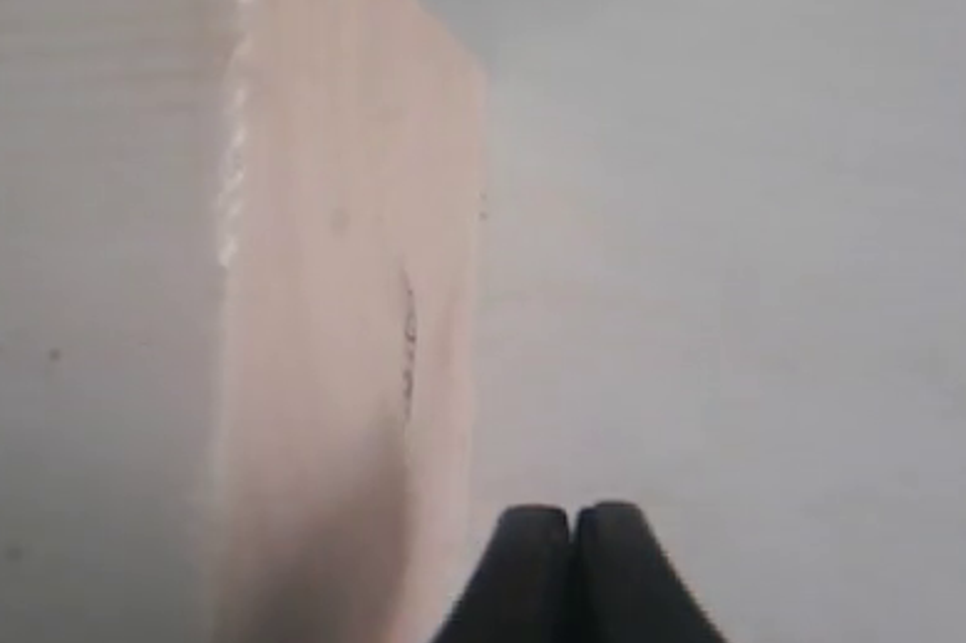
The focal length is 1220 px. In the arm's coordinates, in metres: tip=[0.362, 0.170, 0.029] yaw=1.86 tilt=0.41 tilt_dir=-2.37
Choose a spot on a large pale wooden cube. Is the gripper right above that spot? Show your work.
Large pale wooden cube: at (122, 145)
Spot straight below the gripper: (634, 501)
Offset right in the picture ≈ -0.028 m
Offset up in the picture ≈ 0.042 m
Picture right, in the arm's axes = (cos(yaw), sin(yaw)) = (cos(1.86), sin(1.86)) = (-0.285, 0.958)
Picture up, in the arm's axes = (-sin(yaw), cos(yaw)) = (-0.958, -0.285)
Move = offset right × picture right + offset up × picture up = -0.028 × (-0.285, 0.958) + 0.042 × (-0.958, -0.285) = (-0.032, -0.039) m
New position = tip + move = (0.362, 0.170) + (-0.032, -0.039) = (0.330, 0.131) m
Length of the move = √((-0.032)² + (-0.039)²) = 0.050 m
Lined up (within 0.02 m)? 0.050 ≥ 0.02, so no
